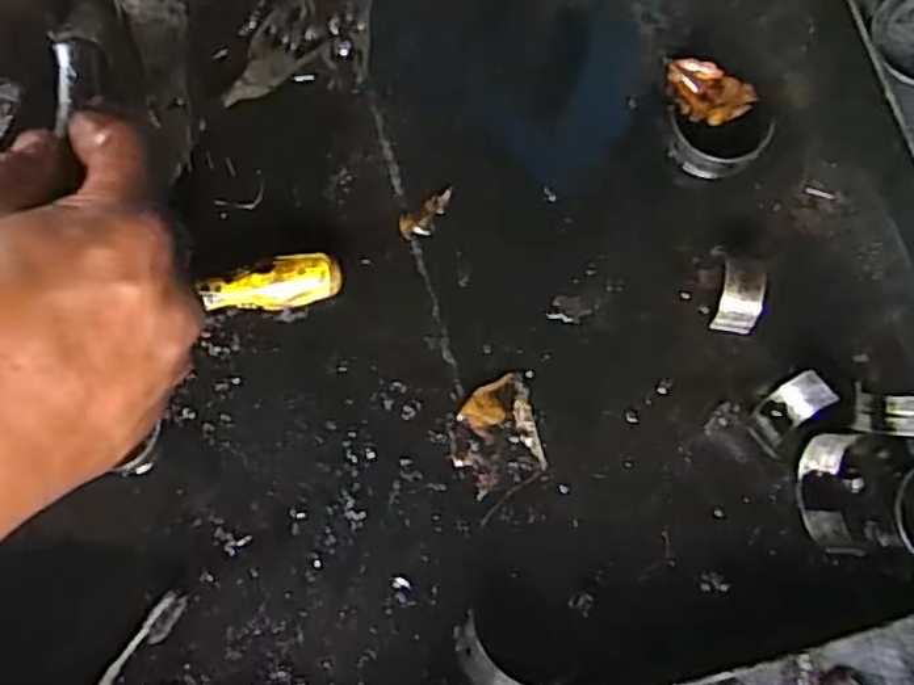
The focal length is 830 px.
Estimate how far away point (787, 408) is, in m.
0.509
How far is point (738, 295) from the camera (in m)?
0.528
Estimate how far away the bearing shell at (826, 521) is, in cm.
51.1
